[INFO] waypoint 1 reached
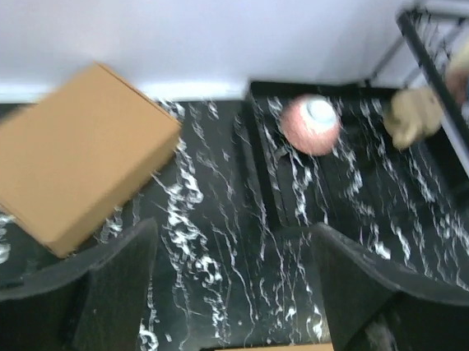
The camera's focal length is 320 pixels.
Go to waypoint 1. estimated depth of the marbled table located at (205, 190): 0.527 m
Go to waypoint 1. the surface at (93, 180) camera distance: 0.432 m
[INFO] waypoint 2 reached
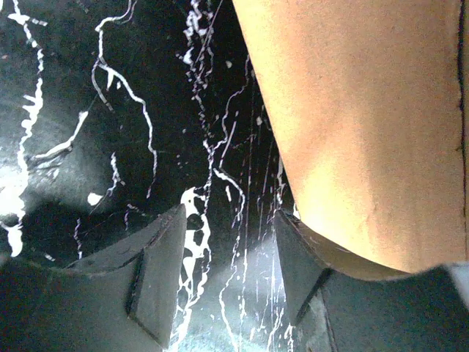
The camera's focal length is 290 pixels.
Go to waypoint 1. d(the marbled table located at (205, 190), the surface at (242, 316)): 0.202 m
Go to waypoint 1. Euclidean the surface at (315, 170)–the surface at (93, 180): 0.372 m
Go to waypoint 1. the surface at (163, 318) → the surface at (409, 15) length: 0.605 m
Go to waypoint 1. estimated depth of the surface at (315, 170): 0.588 m
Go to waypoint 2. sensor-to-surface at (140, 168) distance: 0.148 m
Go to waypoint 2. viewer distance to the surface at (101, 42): 0.132 m
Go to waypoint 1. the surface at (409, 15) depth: 0.524 m
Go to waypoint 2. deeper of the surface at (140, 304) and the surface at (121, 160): the surface at (121, 160)
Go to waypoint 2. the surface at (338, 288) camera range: 0.061 m
